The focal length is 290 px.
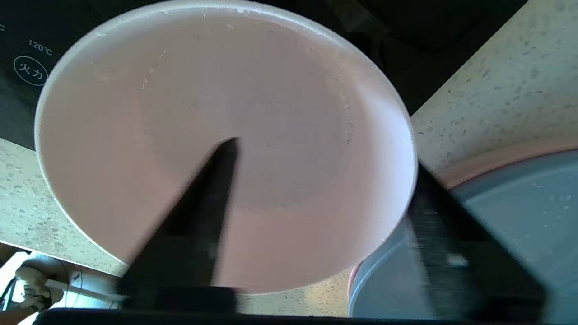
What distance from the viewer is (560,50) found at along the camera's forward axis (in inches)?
5.05

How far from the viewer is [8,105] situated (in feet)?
0.420

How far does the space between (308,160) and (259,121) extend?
2.9 cm

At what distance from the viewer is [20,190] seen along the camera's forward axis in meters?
0.162

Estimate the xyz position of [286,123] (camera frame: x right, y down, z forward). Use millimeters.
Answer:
(-1, -19, 131)

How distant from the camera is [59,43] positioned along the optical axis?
4.45 inches

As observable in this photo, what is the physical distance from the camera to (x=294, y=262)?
0.127 m

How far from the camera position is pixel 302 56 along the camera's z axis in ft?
0.380

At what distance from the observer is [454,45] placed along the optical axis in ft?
0.400

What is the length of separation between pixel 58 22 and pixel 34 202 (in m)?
0.114

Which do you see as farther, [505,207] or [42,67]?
[505,207]

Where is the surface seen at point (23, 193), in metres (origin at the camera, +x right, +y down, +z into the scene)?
(-0.151, 0.015, 0.164)

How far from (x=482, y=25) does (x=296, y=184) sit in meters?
0.103

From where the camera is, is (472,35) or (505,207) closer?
(472,35)

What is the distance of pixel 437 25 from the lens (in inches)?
4.59

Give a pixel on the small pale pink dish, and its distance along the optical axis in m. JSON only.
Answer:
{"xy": [216, 113], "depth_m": 0.128}

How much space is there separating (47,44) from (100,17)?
0.025 m
